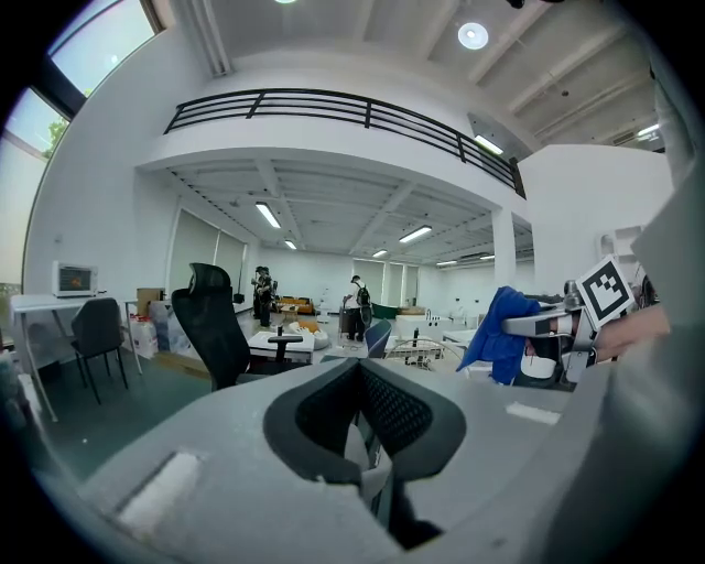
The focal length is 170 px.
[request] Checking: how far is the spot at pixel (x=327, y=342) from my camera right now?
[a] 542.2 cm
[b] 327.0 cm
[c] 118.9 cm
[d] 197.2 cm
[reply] b
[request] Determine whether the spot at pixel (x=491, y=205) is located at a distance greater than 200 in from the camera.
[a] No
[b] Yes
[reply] a
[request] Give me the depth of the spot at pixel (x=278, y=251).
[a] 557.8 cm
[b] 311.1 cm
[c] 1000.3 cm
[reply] a
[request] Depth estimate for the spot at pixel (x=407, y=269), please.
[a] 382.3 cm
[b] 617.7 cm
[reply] b
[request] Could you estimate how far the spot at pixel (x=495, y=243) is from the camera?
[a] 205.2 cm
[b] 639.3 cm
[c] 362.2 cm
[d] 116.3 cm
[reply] a
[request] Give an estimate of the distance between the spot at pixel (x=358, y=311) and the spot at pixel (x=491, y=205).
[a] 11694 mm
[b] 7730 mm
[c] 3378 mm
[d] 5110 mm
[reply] c
